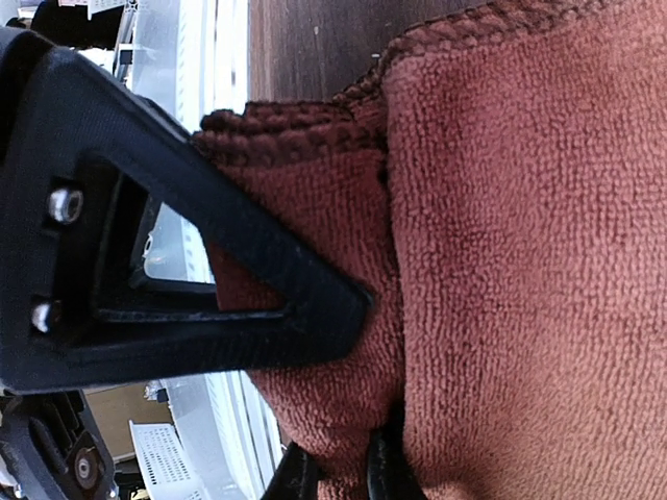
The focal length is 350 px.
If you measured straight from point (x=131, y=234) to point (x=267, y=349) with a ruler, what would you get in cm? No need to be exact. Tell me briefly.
Roughly 5 centimeters in a straight line.

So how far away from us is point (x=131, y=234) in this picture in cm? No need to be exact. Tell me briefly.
8 centimeters or so.

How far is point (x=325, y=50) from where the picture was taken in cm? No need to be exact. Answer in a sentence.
I'd say 10 centimeters.

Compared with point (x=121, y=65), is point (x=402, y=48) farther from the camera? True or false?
False.

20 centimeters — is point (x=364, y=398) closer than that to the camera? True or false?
True.

